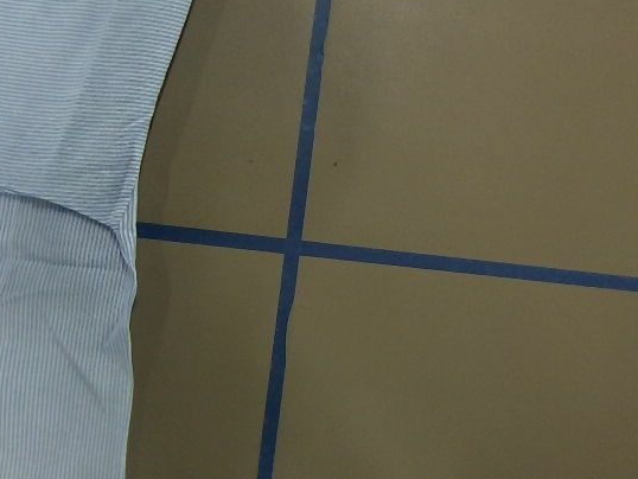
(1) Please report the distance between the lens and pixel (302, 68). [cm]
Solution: approx. 35 cm
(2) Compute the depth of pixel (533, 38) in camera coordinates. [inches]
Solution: approx. 14 in
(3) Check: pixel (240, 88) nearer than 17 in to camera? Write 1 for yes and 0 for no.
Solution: 1
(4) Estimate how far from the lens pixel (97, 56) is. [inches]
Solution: approx. 13 in
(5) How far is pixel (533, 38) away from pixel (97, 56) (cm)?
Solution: approx. 28 cm
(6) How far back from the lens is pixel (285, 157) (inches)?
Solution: approx. 14 in
